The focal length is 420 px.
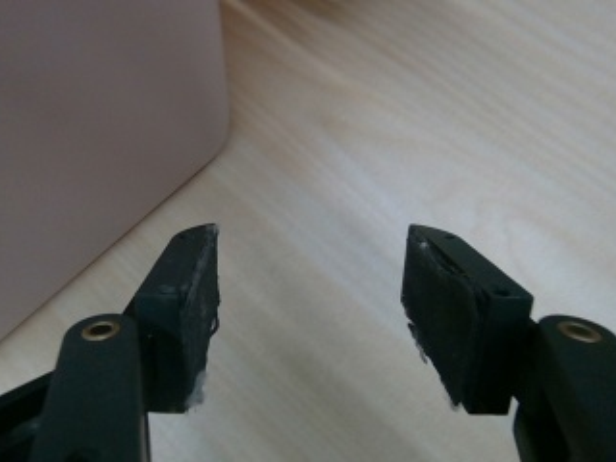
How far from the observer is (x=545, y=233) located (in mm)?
179

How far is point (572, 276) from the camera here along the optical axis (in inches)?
6.83

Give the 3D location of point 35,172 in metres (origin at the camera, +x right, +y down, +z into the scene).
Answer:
(-0.071, -0.015, 0.104)

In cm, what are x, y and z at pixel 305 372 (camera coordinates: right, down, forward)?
(-0.1, 5.1, 15.0)

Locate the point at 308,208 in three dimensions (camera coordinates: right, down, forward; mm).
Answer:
(0, -9, 172)

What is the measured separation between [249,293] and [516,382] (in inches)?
3.94

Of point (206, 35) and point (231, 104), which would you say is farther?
point (231, 104)

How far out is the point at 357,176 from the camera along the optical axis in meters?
0.180

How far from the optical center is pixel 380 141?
0.187m

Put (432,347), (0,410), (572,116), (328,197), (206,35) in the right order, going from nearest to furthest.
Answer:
(0,410), (432,347), (206,35), (328,197), (572,116)

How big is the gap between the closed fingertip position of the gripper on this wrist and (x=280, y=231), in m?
0.056

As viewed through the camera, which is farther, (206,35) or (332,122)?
(332,122)

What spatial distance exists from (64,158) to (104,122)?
1.5cm

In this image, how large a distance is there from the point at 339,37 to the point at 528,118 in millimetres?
95

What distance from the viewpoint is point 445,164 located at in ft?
0.610

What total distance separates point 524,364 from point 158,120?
0.117m

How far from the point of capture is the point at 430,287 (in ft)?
0.302

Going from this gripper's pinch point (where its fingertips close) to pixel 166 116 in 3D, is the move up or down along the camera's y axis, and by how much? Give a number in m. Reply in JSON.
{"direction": "up", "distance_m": 0.046}

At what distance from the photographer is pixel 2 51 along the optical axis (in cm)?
7.9

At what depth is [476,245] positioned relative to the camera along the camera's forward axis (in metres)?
0.174

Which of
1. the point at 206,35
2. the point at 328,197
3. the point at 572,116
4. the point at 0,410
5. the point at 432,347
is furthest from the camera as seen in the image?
the point at 572,116

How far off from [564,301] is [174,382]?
0.156 metres

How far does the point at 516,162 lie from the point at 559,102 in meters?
0.042

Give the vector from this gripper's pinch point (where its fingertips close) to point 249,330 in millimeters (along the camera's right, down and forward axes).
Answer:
(-21, 28, 40)

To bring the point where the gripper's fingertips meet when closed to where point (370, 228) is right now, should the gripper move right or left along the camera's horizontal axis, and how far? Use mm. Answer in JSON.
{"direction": "right", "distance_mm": 25}

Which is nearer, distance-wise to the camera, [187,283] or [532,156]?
[187,283]

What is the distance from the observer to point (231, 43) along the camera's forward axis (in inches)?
7.80
